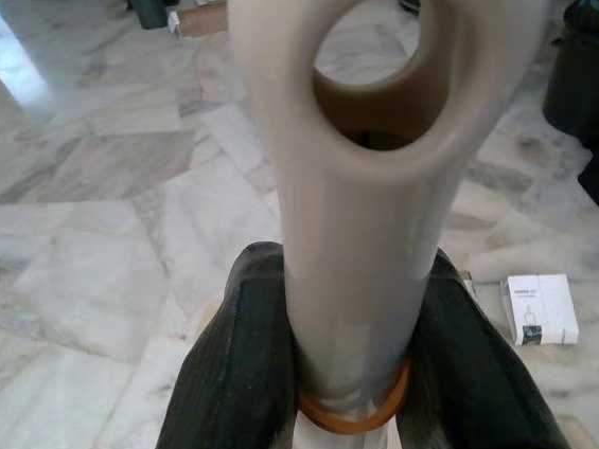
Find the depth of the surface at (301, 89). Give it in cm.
Roughly 7.2 cm.
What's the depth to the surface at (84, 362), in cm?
Roughly 93.2 cm.
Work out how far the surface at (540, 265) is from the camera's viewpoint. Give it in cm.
Roughly 96.2 cm.
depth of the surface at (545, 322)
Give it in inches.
Roughly 33.1 in.
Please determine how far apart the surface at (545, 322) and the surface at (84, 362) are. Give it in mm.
Roughly 958 mm.
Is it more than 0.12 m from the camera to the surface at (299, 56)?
No.
